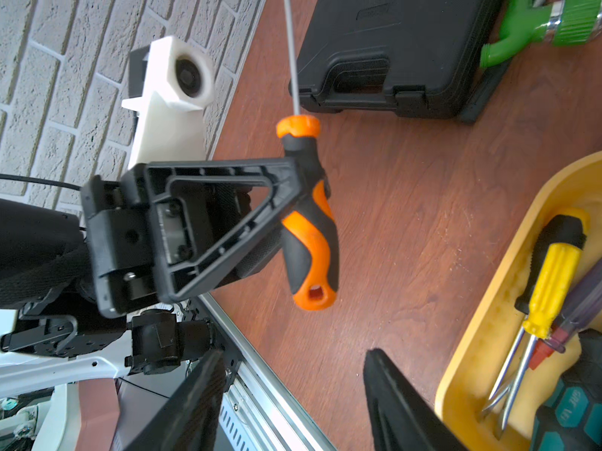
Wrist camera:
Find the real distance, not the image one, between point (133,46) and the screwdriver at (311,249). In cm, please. 68.2 centimeters
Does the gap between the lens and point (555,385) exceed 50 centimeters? nope
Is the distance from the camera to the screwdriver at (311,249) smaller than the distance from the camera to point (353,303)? yep
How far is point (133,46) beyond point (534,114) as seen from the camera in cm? 29.5 centimeters
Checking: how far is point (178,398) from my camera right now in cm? 6.6 centimeters
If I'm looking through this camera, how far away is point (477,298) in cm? 25.0 centimeters
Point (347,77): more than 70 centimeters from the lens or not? nope
